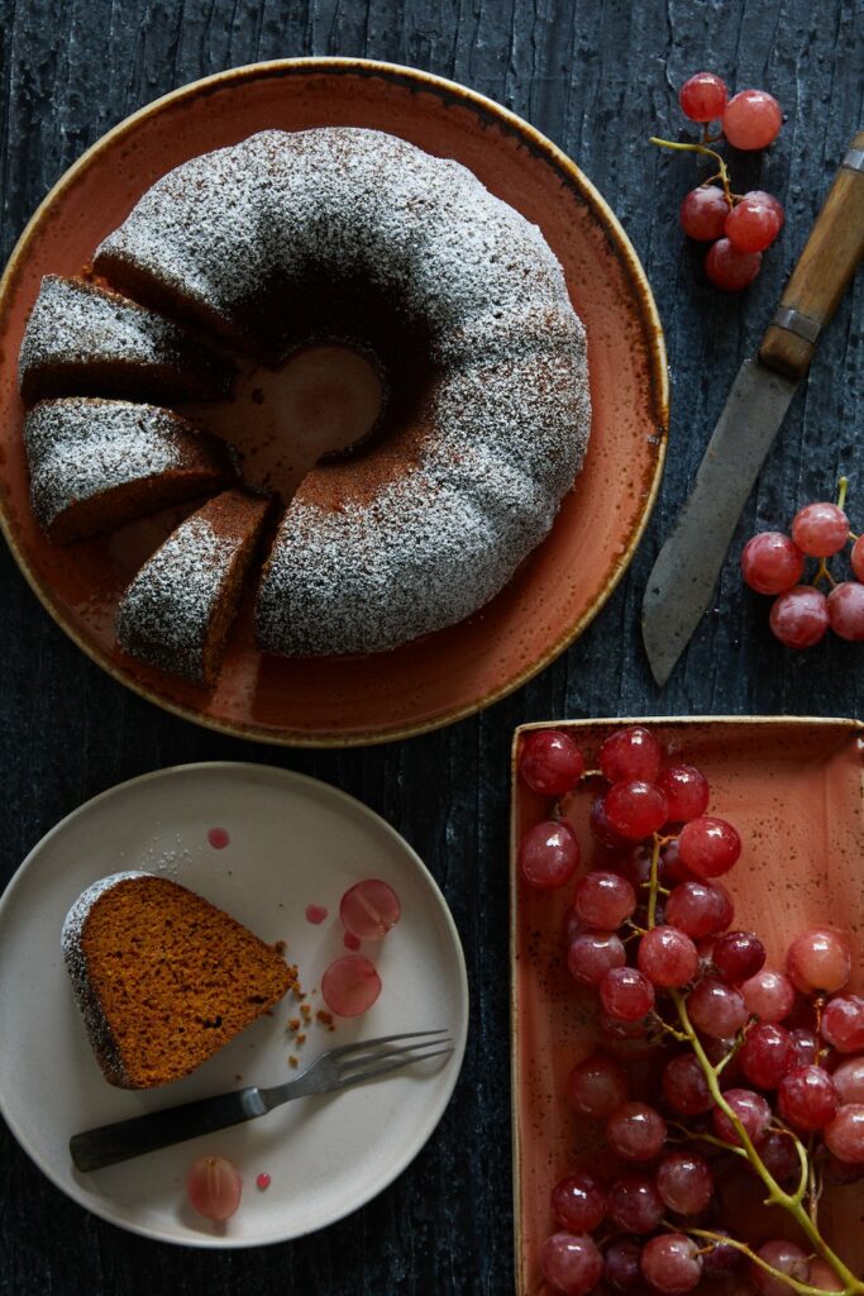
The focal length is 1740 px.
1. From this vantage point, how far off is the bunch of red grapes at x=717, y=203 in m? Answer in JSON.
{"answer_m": 0.803}
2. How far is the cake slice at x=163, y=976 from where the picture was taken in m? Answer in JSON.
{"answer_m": 0.785}
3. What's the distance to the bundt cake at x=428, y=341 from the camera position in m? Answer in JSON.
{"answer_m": 0.762}
